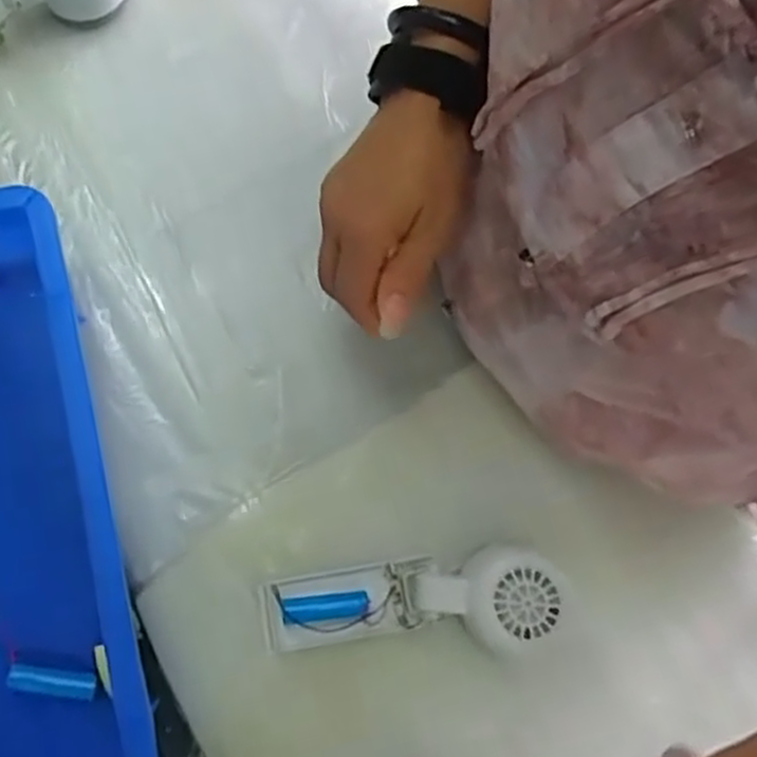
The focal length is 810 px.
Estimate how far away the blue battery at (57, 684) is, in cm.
45.8
